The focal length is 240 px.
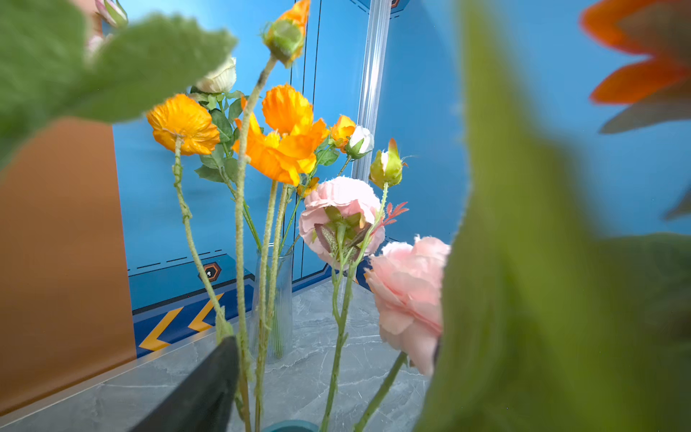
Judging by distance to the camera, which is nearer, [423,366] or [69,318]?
[423,366]

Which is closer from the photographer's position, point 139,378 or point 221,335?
point 221,335

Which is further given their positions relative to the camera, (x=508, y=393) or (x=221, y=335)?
(x=221, y=335)

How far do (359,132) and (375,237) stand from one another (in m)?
0.310

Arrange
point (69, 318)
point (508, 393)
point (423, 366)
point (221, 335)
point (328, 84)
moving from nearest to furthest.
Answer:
point (508, 393)
point (423, 366)
point (221, 335)
point (69, 318)
point (328, 84)

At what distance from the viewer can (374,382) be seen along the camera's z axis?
0.449 metres

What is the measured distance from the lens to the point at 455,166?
605 millimetres

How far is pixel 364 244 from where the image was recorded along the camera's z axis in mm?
203

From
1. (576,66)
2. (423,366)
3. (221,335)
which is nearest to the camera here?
(423,366)

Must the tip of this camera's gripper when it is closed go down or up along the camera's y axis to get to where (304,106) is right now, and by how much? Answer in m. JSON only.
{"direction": "up", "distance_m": 0.117}

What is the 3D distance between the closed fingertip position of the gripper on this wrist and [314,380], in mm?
421

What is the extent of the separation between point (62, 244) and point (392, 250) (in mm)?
495

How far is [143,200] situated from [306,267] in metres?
0.445

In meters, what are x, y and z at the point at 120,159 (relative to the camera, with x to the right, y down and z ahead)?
(-0.344, -0.078, 0.385)

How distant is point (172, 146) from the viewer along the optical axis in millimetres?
244

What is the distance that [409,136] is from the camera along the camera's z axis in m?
0.680

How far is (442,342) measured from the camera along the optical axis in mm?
85

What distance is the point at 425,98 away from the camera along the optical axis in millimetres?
639

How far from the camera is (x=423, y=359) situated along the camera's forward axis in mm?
114

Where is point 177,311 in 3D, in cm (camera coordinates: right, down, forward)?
(-33.0, 19.4, 50.1)

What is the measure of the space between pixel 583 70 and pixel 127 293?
35.62 inches

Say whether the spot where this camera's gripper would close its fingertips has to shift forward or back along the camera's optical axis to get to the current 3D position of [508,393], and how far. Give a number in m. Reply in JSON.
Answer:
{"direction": "back", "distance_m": 0.026}

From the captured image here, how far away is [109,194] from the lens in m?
0.385

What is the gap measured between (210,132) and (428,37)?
0.622 metres

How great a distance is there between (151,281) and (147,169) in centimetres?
19.7

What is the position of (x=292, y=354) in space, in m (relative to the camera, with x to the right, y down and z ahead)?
(-0.089, 0.271, 0.490)

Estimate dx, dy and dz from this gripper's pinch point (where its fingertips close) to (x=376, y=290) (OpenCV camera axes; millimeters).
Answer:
(22, -11, 36)
